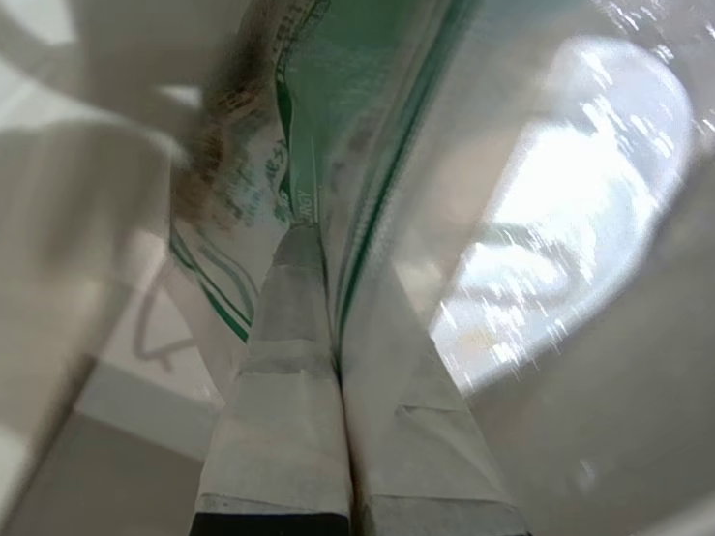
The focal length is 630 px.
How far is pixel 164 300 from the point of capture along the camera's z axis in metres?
0.389

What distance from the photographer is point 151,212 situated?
356 mm

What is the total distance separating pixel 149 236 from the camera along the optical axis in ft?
1.206

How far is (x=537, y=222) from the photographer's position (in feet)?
1.011
